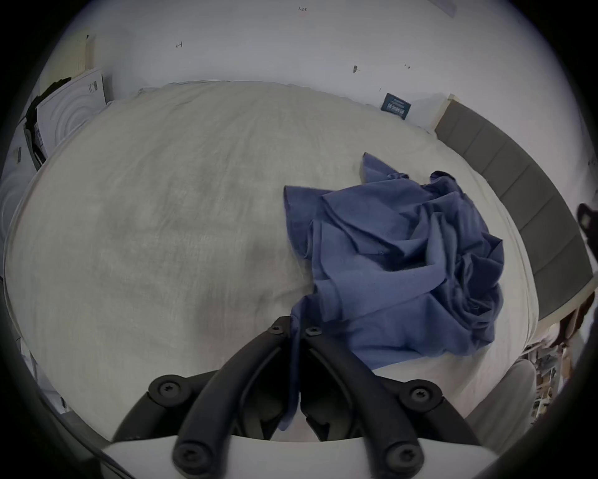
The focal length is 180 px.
The spot at pixel (254, 117) sits 10.7 inches from the camera.
In camera coordinates, the spot at pixel (352, 246) has a depth of 6.0 inches.
Seen from the camera, the spot at pixel (331, 96) lies at a depth of 23.4 inches.
The photo places the spot at pixel (319, 104) at a depth of 16.4 inches.
Relative to the camera, the spot at pixel (388, 353) sits at a depth of 4.4 inches.
